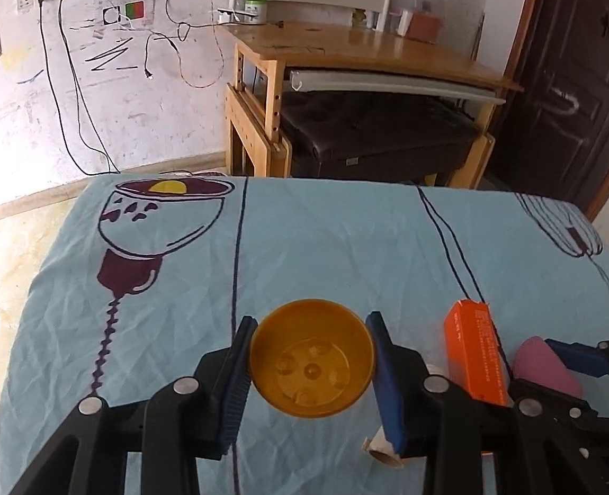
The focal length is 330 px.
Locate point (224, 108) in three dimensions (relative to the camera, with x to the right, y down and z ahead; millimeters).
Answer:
(-362, -625, 1347)

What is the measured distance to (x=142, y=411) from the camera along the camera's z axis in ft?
0.23

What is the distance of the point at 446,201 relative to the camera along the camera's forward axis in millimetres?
278

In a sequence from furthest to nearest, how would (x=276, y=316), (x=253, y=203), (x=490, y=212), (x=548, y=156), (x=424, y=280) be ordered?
(x=548, y=156) → (x=490, y=212) → (x=253, y=203) → (x=424, y=280) → (x=276, y=316)

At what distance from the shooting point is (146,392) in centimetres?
13.7

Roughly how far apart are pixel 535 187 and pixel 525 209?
1.71 meters

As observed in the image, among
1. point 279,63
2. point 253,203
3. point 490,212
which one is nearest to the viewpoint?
point 253,203

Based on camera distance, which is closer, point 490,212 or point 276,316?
point 276,316

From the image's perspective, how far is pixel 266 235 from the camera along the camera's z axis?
0.22 meters

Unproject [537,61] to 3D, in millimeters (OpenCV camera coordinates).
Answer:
(1305, -1041, 1249)

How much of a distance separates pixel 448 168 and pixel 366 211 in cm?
122.6

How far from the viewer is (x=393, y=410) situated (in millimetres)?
74

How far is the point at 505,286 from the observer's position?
0.706 ft

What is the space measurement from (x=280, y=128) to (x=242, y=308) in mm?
941

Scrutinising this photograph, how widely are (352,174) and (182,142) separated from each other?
85.4 centimetres

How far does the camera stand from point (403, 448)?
0.205ft

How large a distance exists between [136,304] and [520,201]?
0.37 meters

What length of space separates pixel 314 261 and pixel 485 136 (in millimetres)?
1362

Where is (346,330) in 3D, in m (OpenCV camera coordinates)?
(0.014, 0.028, 0.108)

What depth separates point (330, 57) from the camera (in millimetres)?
742

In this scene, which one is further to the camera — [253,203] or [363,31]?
[363,31]

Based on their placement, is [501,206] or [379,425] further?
[501,206]

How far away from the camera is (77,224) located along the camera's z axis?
0.684ft
